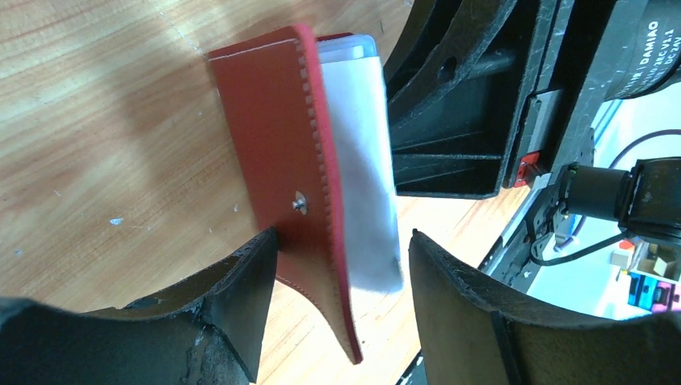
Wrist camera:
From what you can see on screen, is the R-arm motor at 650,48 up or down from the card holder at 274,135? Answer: up
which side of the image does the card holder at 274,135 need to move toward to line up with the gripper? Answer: right
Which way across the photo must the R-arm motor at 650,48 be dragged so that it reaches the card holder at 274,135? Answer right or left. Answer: left
